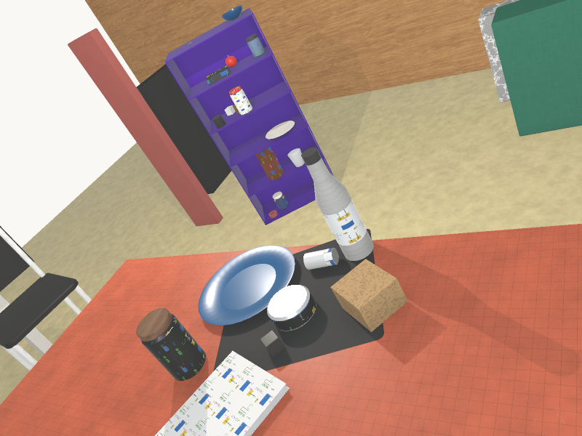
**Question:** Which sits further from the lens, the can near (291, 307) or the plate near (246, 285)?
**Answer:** plate

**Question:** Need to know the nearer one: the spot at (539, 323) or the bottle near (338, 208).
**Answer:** spot at (539, 323)

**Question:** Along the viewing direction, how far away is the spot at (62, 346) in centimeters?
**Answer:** 118.2

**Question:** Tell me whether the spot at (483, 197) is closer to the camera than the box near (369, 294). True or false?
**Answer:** false

